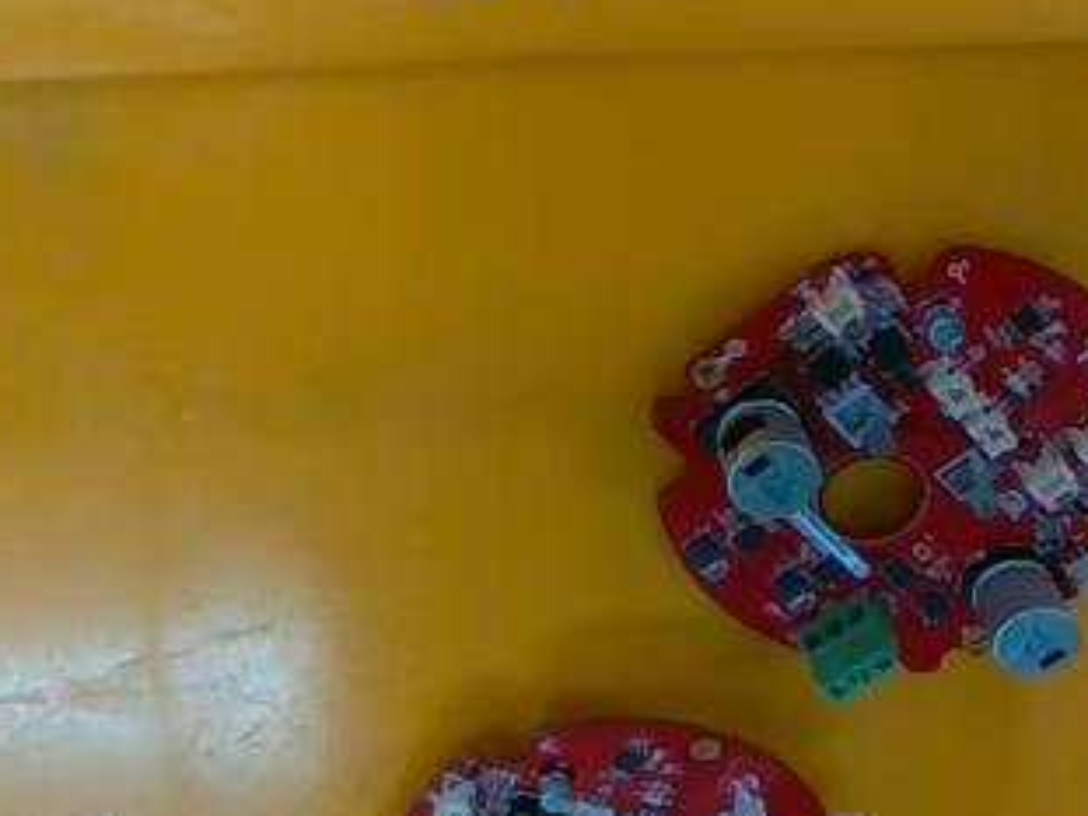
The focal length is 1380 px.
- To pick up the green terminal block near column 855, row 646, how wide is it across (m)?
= 0.017
